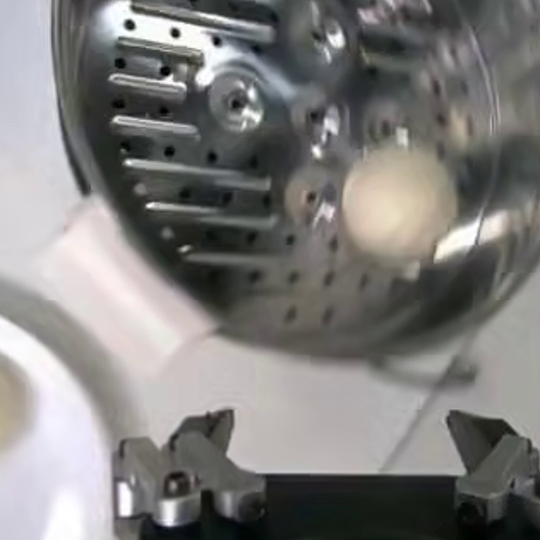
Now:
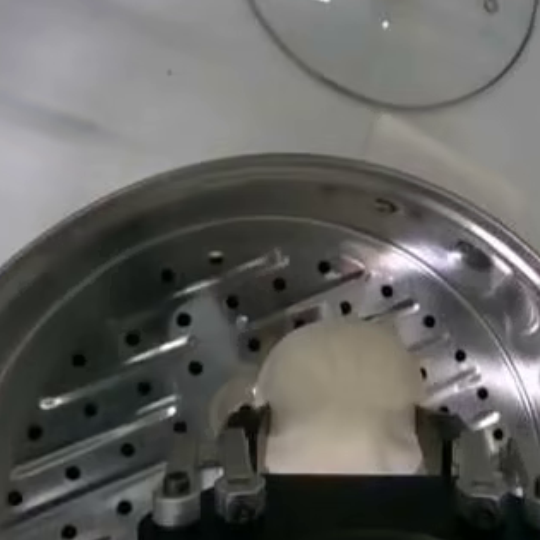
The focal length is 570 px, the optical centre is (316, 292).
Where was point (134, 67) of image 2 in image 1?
out of view
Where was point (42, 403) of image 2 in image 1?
out of view
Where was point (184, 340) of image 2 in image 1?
out of view
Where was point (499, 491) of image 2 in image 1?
on the gripper
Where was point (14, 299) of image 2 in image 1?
out of view
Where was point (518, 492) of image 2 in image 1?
on the gripper
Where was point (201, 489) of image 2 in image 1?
on the gripper
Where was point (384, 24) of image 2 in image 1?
out of view
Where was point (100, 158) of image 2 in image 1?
out of view
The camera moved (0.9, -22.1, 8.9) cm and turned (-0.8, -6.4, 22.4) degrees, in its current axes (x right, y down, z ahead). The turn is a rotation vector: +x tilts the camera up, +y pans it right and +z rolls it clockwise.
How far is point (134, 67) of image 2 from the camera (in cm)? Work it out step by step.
Same point in image 1: out of view, so can't triangulate
Depth by eye ≈ 42.9 cm
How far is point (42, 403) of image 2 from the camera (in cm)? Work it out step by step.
Same point in image 1: out of view, so can't triangulate
Depth by eye ≈ 24.7 cm
